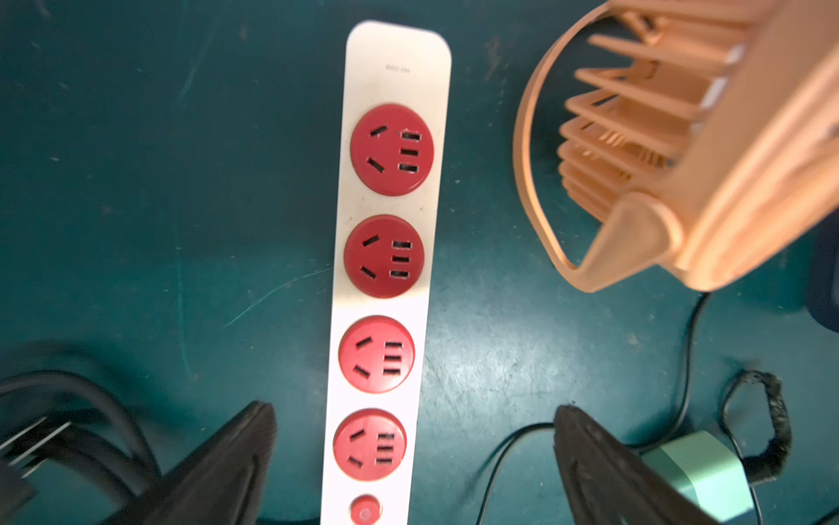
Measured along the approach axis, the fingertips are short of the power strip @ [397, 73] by 3.1 inches.
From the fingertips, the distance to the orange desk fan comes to 4.1 inches.
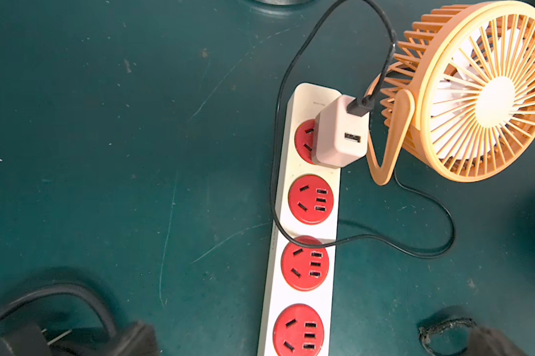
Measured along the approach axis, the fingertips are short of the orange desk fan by 6.6 inches.
